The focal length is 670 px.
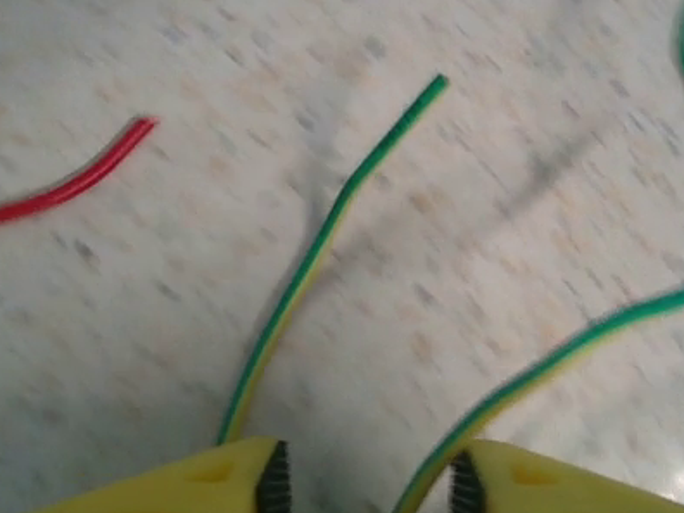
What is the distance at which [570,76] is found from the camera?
0.135 meters

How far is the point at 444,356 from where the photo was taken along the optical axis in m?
0.119

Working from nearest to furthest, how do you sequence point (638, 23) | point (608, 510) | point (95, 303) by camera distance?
point (608, 510), point (95, 303), point (638, 23)

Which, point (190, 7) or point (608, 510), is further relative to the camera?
point (190, 7)

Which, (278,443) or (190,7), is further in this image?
(190,7)

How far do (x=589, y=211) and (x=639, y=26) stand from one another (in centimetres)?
4.5

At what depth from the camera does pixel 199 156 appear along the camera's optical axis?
11.7 cm

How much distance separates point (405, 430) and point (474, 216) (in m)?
0.041

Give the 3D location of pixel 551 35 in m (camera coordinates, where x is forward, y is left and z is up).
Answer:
(0.136, -0.044, 0.046)

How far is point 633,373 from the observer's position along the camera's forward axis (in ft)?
0.413

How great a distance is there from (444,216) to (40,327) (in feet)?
0.232

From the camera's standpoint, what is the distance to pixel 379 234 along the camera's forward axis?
4.75 inches

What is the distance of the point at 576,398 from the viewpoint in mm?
123

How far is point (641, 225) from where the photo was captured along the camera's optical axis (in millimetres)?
132

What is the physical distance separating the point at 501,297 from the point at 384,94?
44mm

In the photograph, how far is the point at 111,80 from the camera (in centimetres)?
11.6

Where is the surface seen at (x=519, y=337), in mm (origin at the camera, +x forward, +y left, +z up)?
(123, -32, -15)

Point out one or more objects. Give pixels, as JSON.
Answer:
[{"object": "green-yellow cable", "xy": [569, 358]}]
